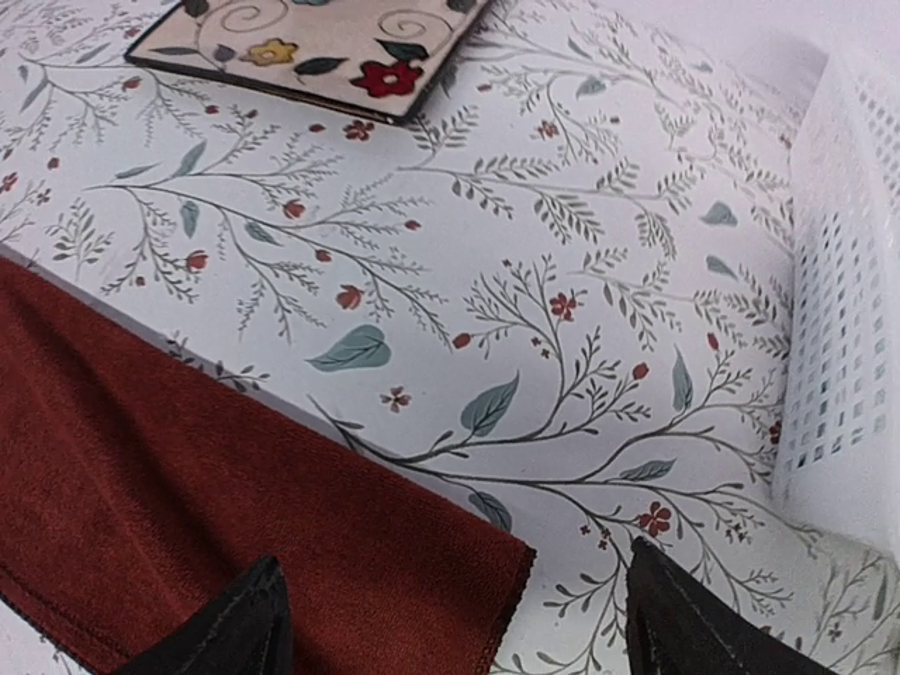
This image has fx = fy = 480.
[request] If we cropped this photo down to only its left half, would the part of the red towel at <151, 478> still be in it?
[reply] Yes.
[request] If a pan meant to centre the red towel at <151, 478> went the wrong way, which edge of the view would the red towel at <151, 478> drift toward, left or right?
[reply] Left.
